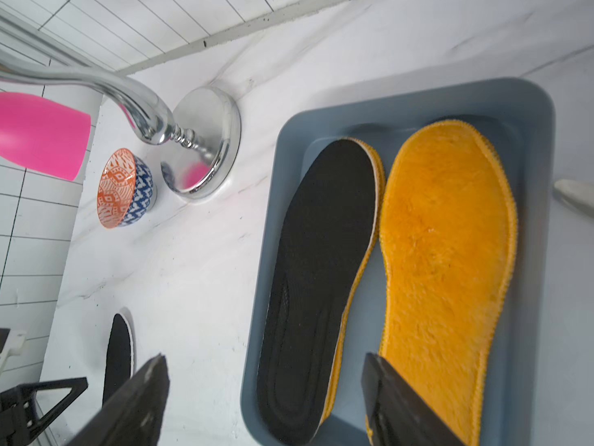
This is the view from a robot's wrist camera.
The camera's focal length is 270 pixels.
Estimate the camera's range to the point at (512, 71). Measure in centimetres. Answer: Roughly 21.3 cm.
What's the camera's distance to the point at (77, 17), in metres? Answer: Roughly 0.447 m.
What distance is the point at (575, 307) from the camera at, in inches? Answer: Roughly 7.3 in.
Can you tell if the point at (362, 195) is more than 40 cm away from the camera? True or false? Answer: False.
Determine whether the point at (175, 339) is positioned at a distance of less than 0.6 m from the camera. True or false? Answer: True.
